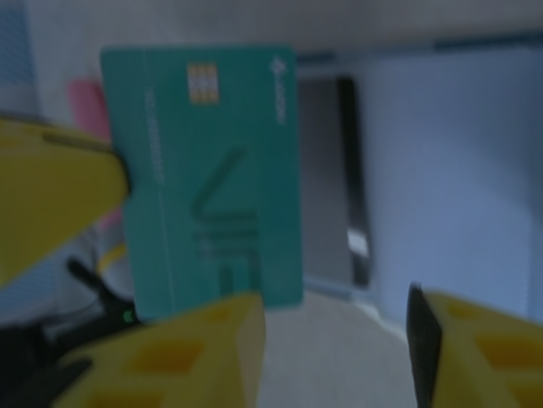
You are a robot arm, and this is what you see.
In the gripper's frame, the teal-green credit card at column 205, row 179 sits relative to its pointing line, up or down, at 1.2 centimetres up.
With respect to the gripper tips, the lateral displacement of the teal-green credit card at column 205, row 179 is 3.9 centimetres left.
